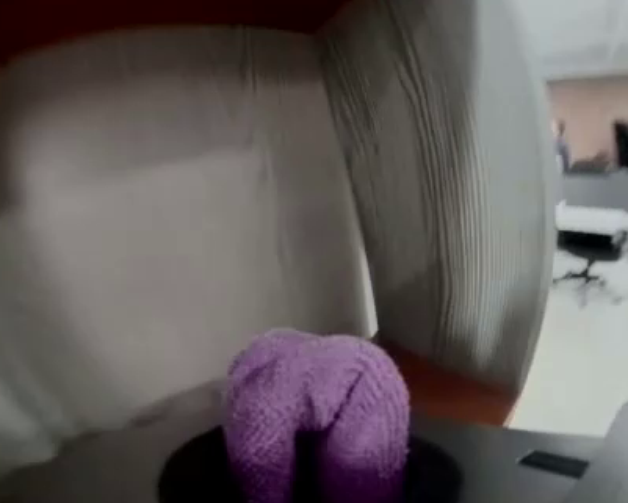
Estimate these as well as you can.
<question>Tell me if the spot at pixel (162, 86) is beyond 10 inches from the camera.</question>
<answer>No.</answer>
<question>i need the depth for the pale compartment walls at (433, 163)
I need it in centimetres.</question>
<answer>Somewhere near 12.8 centimetres.</answer>
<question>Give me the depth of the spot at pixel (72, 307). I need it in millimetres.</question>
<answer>Around 83 millimetres.</answer>
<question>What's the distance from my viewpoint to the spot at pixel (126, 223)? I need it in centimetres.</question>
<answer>About 10.0 centimetres.</answer>
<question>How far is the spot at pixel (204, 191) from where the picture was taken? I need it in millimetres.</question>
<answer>It's roughly 126 millimetres from the lens.</answer>
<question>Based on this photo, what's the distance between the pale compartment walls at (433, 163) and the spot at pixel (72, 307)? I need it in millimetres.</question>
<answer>About 212 millimetres apart.</answer>
